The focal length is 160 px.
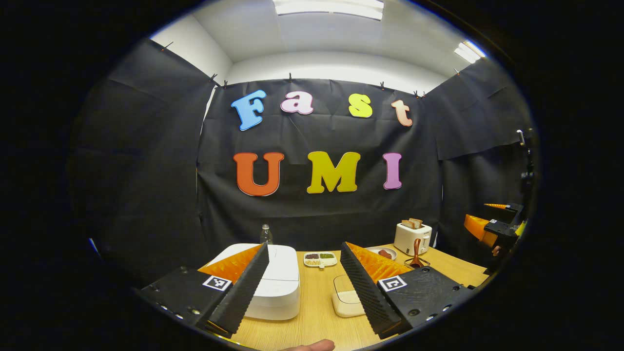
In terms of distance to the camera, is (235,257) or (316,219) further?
(316,219)

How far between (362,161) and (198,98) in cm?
119.0

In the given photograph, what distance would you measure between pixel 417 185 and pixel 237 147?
119.5 cm

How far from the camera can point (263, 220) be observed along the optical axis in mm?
854

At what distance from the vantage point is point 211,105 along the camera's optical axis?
82.1cm

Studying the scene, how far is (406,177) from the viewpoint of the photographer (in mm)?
912

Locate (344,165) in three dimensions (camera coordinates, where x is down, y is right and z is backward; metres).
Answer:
(-0.093, 0.207, -0.923)

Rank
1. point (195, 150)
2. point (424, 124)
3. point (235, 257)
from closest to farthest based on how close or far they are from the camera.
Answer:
point (235, 257) → point (195, 150) → point (424, 124)

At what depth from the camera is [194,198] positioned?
0.746 m

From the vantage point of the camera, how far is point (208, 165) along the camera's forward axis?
806 millimetres

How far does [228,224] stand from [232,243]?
148mm

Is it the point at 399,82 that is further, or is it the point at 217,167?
the point at 399,82

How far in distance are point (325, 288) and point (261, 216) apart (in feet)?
1.942

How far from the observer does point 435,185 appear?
830mm

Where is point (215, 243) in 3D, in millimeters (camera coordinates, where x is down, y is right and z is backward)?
(470, -617, -789)

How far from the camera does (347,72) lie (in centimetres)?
98.6

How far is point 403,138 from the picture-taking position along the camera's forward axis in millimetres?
907

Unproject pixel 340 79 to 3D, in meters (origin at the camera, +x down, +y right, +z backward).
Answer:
(-0.878, 0.229, -0.965)

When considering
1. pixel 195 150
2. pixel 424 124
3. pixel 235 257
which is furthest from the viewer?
pixel 424 124

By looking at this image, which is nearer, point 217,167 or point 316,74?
point 217,167

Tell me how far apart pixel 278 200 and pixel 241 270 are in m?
0.811

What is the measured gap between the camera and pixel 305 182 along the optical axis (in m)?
0.907

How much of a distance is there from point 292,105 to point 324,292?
1.104m
